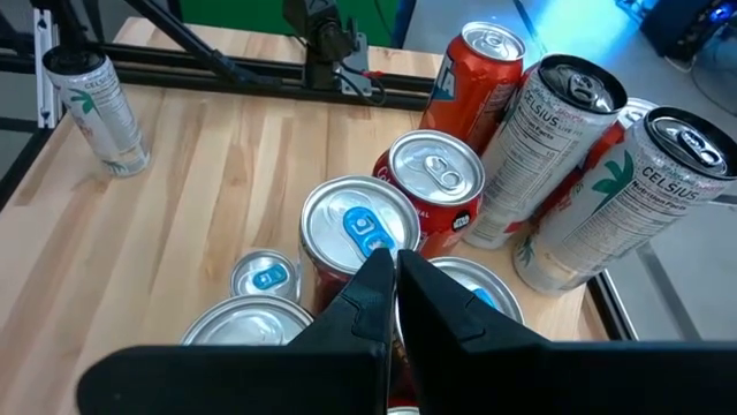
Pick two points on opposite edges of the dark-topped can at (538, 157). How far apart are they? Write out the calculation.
Real size ≈ 5.2 cm
Edge pixels: (502, 126), (562, 178)
Apparent size = sqrt((562 - 502)^2 + (178 - 126)^2) = 79 px
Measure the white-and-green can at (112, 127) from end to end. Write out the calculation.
Real size ≈ 15.6 cm
Edge pixels: (68, 49), (138, 172)
Apparent size = sqrt((138 - 68)^2 + (172 - 49)^2) = 142 px
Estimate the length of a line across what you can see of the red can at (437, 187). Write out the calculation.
Real size ≈ 6.4 cm
Edge pixels: (405, 133), (464, 230)
Apparent size = sqrt((464 - 405)^2 + (230 - 133)^2) = 114 px
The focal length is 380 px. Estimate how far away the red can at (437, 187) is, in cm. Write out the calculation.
Distance from the camera = focal length * real size / apparent size = 380 * 6.4 / 114 = 21.3 cm
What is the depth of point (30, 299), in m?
0.38
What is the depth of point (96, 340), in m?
0.37
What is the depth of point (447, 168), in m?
0.21
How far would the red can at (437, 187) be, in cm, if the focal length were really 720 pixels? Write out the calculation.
Distance from the camera = focal length * real size / apparent size = 720 * 6.4 / 114 = 40.4 cm
